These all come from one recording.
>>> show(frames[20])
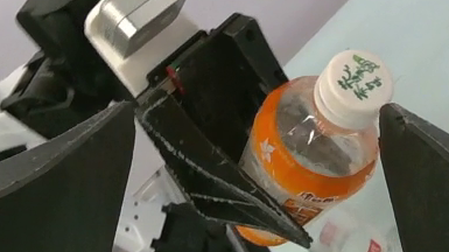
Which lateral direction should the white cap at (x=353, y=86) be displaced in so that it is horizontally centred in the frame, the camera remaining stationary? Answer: left
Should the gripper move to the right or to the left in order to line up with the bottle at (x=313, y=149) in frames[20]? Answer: right
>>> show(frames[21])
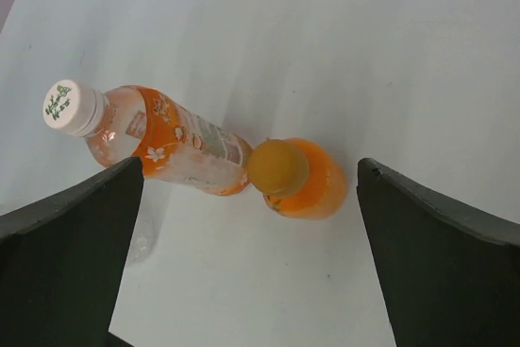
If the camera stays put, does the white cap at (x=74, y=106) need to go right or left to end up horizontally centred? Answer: right
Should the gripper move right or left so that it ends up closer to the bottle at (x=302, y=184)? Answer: right
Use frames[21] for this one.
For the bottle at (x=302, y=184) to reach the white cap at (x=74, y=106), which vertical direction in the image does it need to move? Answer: up
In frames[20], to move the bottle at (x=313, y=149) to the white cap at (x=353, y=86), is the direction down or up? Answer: up
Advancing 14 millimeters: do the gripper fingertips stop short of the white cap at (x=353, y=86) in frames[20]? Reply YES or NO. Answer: YES
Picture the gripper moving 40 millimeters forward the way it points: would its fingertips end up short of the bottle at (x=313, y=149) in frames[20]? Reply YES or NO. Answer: NO
